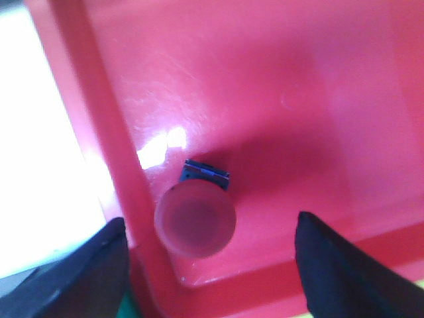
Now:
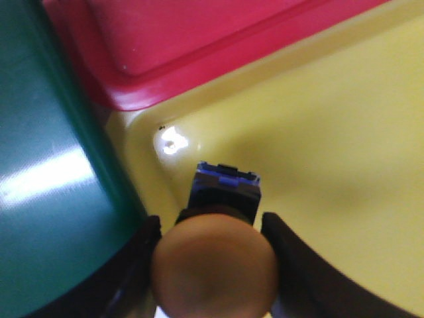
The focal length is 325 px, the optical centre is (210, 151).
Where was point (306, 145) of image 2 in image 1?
out of view
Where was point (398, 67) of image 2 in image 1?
out of view
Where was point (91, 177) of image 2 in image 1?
out of view
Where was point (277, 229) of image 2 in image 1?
on the gripper
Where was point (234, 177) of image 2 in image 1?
moved
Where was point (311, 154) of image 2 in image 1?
out of view
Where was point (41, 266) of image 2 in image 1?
out of view
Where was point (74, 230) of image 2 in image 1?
out of view
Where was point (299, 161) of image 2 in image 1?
out of view
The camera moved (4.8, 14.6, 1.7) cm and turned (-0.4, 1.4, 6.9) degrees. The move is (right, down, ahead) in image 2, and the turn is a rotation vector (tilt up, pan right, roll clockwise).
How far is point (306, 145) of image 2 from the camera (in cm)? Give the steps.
Match in image 1: out of view, so can't triangulate
Estimated depth ≈ 23.0 cm
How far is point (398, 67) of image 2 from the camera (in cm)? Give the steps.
Match in image 1: out of view, so can't triangulate
Estimated depth ≈ 22.8 cm
